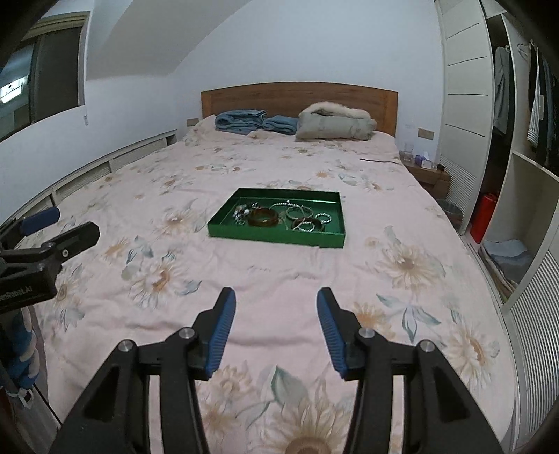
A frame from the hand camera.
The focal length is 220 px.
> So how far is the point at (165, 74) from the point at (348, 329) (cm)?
267.5cm
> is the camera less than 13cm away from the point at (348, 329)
yes
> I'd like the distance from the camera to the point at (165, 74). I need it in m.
1.616m
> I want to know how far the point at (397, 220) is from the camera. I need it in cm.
50.1cm
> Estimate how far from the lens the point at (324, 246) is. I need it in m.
0.429m
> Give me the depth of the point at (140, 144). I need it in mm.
1678mm
